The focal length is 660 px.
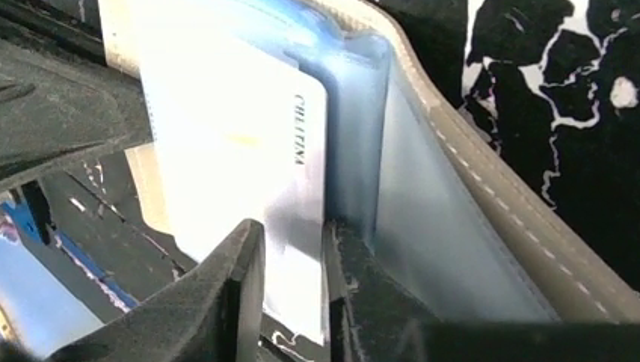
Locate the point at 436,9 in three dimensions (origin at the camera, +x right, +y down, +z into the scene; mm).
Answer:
(19, -28, 107)

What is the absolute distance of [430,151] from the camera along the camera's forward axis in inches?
4.43

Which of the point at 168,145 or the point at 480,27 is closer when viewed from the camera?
the point at 480,27

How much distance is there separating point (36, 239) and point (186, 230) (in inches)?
9.34

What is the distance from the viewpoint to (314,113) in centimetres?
12.4

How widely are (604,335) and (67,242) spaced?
1.162 ft

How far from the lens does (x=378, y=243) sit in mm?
138

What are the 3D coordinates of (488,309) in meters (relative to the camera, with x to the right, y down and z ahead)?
(0.029, 0.022, 0.114)

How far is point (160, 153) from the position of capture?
6.68 inches

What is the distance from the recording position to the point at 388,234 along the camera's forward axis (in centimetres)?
13.4

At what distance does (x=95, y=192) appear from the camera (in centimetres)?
27.5

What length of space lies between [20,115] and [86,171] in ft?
0.358

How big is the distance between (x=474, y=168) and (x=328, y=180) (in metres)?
0.036

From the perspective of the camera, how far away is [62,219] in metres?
0.343

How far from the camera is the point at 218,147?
0.151 m

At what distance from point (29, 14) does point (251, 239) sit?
0.083 m

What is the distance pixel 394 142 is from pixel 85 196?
0.695ft

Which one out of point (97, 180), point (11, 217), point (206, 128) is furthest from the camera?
point (11, 217)

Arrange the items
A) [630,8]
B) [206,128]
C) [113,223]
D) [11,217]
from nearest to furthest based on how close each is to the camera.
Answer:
[630,8]
[206,128]
[113,223]
[11,217]

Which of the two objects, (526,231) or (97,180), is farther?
(97,180)

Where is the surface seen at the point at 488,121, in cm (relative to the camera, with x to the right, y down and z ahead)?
(2.9, -1.0, 11.3)

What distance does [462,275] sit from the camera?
117 mm

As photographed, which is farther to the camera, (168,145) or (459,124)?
(168,145)
